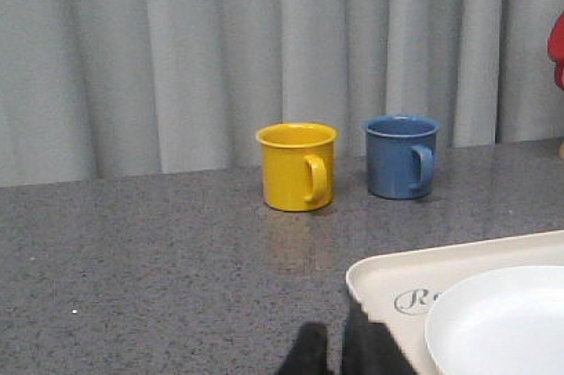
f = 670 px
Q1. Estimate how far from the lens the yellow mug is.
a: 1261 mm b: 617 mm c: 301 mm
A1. b

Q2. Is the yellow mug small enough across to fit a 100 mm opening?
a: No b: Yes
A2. b

